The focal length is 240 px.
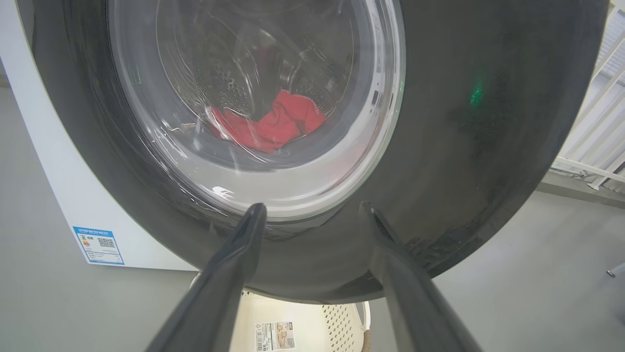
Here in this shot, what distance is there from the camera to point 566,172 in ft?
4.683

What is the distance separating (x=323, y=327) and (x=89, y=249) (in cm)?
48.6

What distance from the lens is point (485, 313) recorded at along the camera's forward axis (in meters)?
0.623

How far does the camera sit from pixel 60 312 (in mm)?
405

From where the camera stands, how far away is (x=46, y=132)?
0.989 ft

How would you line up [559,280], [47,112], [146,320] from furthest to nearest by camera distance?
[559,280], [146,320], [47,112]

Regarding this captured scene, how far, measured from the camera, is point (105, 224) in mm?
409

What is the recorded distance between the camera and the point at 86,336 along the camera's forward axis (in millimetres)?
390

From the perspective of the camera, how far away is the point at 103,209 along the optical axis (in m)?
0.389

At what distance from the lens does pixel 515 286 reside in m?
0.727

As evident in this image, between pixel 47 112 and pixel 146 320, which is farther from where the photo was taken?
pixel 146 320

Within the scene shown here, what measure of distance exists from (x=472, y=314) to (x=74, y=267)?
37.26 inches

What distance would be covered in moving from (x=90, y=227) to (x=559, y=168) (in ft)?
7.207

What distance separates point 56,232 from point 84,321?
247mm

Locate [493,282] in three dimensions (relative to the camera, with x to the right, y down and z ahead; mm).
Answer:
(564, 343, 718)

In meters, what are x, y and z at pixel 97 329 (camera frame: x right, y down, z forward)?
(-0.379, 0.280, 0.402)

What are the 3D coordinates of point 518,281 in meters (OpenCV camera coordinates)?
(0.670, 0.355, 0.743)

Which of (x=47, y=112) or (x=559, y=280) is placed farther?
(x=559, y=280)

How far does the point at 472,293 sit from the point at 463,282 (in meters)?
0.034

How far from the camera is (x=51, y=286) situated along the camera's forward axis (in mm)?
434

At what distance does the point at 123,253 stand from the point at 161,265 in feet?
0.242

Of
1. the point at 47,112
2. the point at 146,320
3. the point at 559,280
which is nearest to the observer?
the point at 47,112
